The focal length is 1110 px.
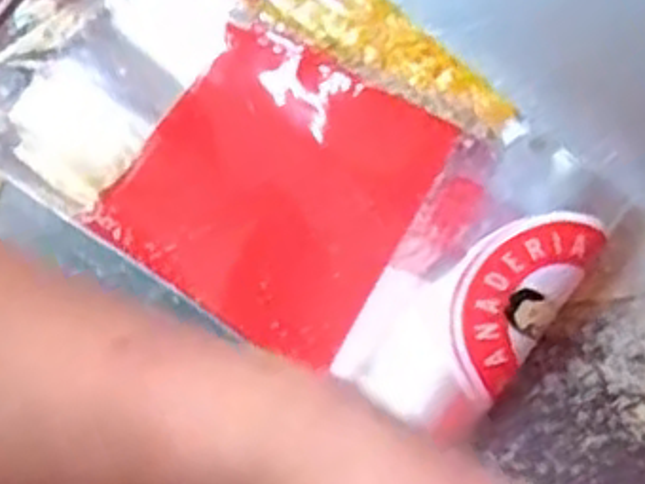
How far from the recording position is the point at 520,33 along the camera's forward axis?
1.808ft

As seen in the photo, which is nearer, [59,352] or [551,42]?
[59,352]

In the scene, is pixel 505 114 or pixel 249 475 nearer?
pixel 249 475

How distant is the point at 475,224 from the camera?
20.53 inches

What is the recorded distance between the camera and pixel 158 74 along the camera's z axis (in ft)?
1.871

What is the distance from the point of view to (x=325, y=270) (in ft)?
1.707

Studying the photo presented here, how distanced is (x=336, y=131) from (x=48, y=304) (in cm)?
28.4

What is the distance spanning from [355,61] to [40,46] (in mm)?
172

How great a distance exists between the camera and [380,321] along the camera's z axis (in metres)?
0.503

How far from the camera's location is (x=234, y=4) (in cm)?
58.2

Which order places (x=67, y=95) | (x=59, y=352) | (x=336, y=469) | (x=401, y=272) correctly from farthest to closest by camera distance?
1. (x=67, y=95)
2. (x=401, y=272)
3. (x=59, y=352)
4. (x=336, y=469)

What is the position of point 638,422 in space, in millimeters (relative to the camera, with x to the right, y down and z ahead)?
(139, 79, 501)

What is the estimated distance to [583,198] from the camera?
0.525 meters

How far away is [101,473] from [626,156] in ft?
1.093

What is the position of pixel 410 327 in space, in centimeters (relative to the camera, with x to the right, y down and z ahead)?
(3.9, 3.7, 49.8)

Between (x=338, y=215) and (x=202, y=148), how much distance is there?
0.078 meters

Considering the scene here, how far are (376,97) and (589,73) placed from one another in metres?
0.104

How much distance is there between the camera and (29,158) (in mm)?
550

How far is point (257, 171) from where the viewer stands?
54.8cm

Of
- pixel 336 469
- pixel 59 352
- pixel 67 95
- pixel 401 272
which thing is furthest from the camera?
pixel 67 95

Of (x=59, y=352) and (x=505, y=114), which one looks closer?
(x=59, y=352)

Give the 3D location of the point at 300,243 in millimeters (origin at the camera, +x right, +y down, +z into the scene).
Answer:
(-10, 1, 530)

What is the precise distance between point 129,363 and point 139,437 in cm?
1.9
